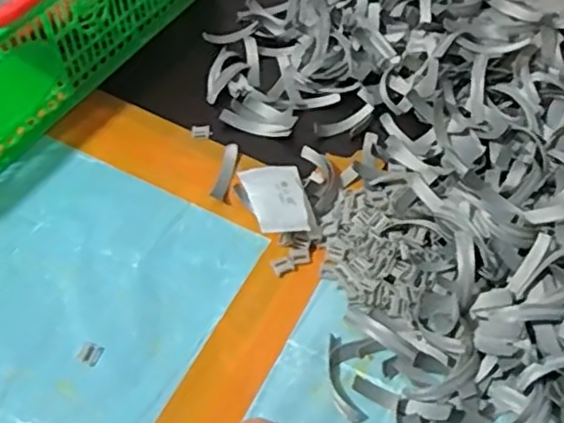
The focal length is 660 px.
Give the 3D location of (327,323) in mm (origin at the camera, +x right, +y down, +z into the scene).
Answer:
(28, 68, 400)

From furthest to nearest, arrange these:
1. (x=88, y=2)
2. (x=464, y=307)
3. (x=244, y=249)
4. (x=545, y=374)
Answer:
(x=88, y=2)
(x=244, y=249)
(x=464, y=307)
(x=545, y=374)

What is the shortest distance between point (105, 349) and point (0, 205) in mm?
144

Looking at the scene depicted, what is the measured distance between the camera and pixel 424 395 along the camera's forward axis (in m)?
0.363

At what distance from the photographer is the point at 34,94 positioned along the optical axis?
491mm

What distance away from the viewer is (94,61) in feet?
1.744

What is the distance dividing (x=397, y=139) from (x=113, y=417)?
267mm

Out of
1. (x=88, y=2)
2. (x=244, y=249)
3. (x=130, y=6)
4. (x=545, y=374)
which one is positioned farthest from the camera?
(x=130, y=6)

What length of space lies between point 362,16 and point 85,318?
33.1 centimetres

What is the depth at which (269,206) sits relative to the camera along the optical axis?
421mm

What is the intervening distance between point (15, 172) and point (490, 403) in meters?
0.356

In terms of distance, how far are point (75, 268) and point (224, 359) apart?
118mm

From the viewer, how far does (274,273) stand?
42.1 centimetres

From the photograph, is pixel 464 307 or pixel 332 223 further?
pixel 332 223

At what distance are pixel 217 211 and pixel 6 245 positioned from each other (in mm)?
140

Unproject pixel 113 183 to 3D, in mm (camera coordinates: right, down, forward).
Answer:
(-119, -20, 469)

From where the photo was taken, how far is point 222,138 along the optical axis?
19.64 inches

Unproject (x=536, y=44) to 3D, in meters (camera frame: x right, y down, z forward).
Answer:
(0.192, -0.126, 0.495)

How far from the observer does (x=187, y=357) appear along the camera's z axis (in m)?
0.386

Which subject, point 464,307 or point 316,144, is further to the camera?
point 316,144

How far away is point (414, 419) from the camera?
35.7 cm

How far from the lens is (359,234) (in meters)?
0.424

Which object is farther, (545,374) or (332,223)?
(332,223)
